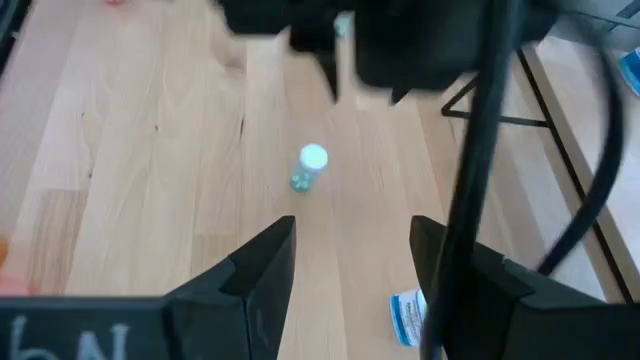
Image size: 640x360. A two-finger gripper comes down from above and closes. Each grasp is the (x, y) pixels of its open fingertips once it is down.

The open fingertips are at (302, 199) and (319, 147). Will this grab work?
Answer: Yes

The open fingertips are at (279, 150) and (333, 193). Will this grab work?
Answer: Yes

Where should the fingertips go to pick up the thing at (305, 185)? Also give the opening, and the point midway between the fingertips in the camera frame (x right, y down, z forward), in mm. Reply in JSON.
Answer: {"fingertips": [[285, 160], [327, 182]], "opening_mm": 48, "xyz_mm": [-12, -6, 328]}

